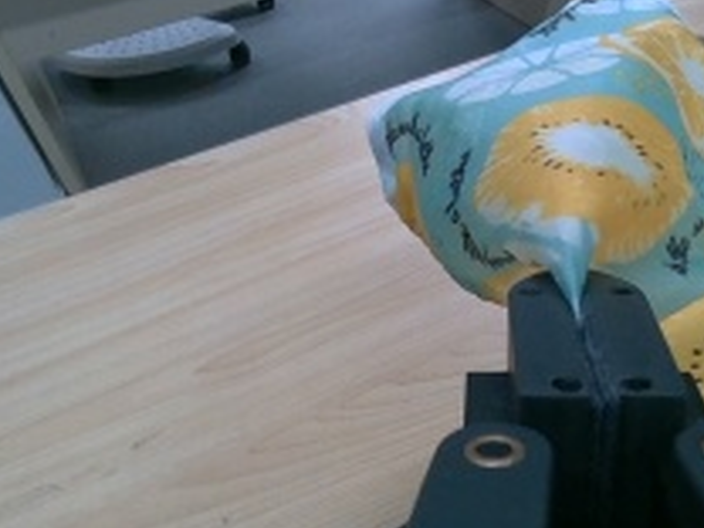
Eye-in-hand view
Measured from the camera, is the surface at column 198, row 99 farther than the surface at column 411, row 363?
yes
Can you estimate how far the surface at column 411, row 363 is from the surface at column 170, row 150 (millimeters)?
1396
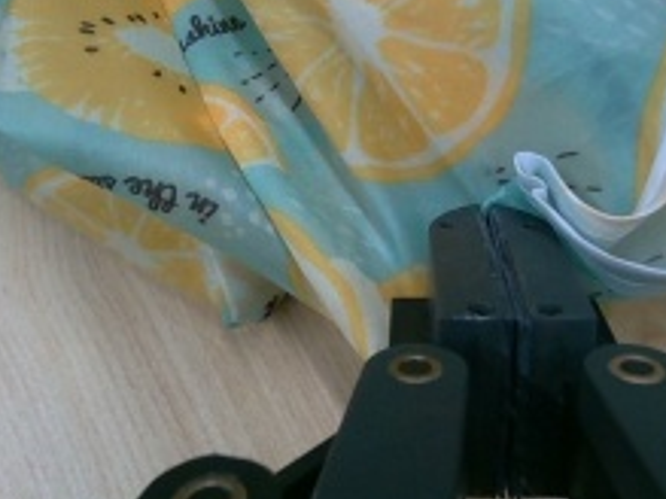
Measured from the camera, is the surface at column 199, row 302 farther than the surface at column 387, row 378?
yes
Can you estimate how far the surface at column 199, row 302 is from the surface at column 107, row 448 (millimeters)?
32
